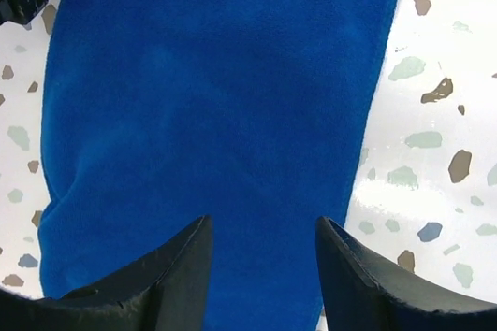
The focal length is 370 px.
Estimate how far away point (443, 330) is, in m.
0.04
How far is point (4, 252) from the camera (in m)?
0.30
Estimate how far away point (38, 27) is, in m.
0.24
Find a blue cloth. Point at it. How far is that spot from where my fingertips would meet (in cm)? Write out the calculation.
Where the fingertips would meet: at (263, 225), depth ≈ 14.9 cm
Blue cloth: at (212, 77), depth ≈ 22.5 cm
Forward = object depth − fingertip depth = 22.5 − 14.9 = 7.6 cm
Right of the fingertips ≈ -3.1 cm
Down from the fingertips ≈ -8.2 cm
Straight-line distance = √(forward² + right² + down²) = √(7.6² + (-3.1)² + (-8.2)²) = 11.6 cm
